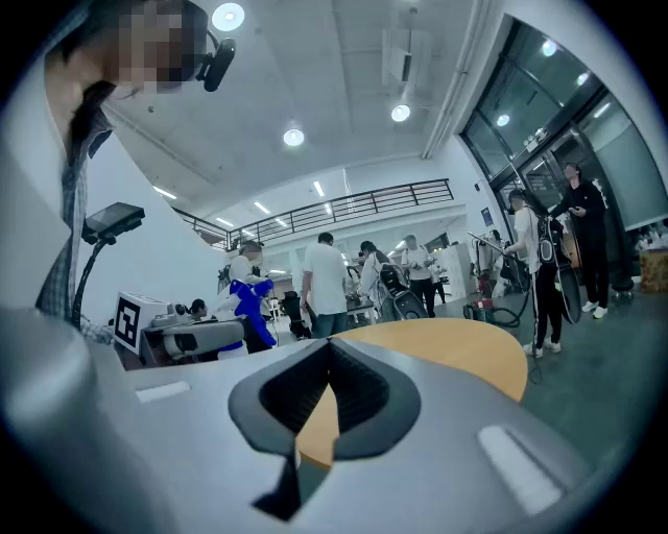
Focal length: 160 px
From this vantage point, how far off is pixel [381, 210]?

12.5 ft

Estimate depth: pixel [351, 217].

13.1 ft

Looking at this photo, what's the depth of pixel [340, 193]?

14.7 ft

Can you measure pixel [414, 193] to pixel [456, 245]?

5.6 ft

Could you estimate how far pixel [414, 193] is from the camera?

11.9 ft

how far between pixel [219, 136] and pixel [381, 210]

14.5 ft

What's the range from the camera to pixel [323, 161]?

12.6 ft

